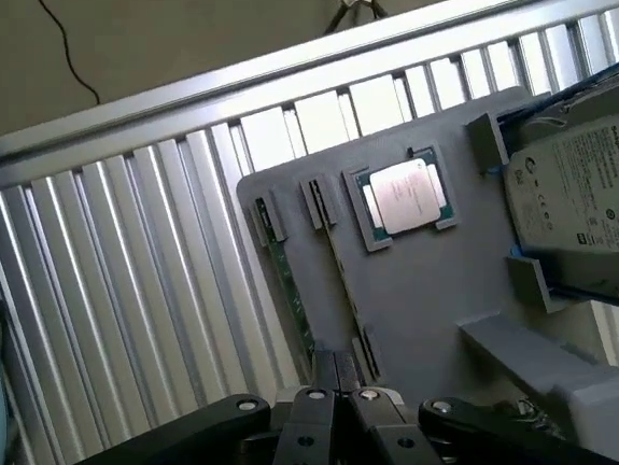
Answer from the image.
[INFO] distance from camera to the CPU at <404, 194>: 11.0 inches
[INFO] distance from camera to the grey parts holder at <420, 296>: 11.5 inches
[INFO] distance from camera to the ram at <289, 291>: 11.0 inches
